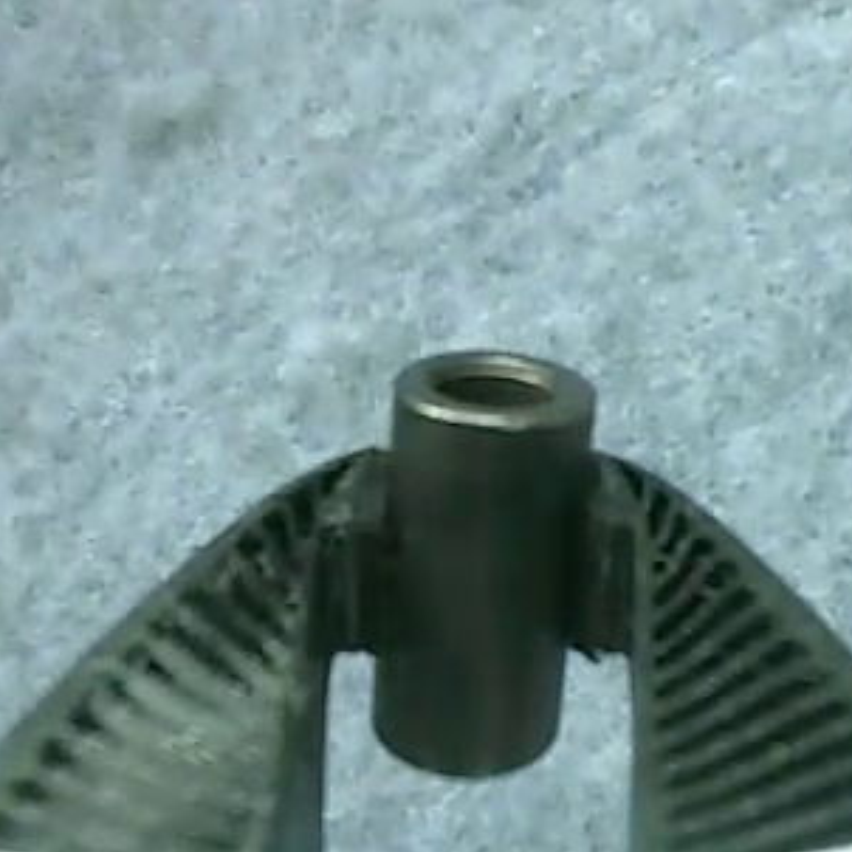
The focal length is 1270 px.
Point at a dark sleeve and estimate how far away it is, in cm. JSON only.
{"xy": [483, 557], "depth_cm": 11.1}
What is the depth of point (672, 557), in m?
0.109
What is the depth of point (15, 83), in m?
0.202
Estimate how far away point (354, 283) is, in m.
0.181
